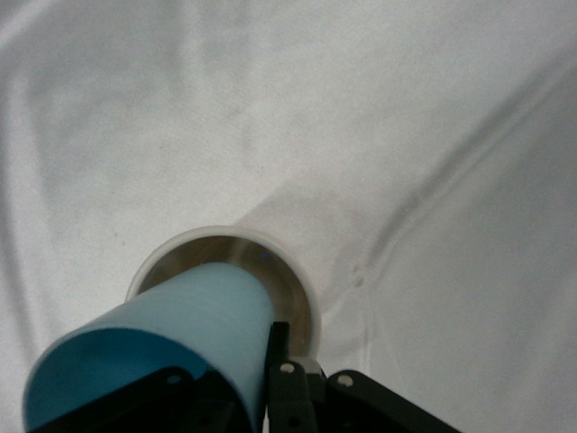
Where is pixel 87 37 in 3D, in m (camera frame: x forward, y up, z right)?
(0.249, 0.132, -0.147)

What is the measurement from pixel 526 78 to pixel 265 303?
0.791ft

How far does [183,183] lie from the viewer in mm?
250

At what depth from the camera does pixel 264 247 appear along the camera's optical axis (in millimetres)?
237

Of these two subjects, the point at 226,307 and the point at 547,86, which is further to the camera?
the point at 547,86

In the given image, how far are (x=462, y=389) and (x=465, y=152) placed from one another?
170 mm

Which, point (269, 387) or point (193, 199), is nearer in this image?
point (269, 387)

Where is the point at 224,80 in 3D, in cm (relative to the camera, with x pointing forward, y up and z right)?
(24.9, 10.0, -4.8)

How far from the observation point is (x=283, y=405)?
0.093 metres

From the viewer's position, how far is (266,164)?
0.249 metres

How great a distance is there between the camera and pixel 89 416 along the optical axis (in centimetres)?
9.3

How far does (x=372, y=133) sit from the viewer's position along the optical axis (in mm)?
249

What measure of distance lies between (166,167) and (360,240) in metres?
0.148

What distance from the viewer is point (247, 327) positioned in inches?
5.34

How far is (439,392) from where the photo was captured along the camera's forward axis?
0.819 feet

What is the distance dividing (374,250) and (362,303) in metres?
0.039

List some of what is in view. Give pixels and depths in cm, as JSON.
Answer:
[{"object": "light-blue cup", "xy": [176, 338], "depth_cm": 10.6}, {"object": "mug", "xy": [289, 271], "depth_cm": 24.8}]

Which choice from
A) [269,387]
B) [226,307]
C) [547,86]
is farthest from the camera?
[547,86]
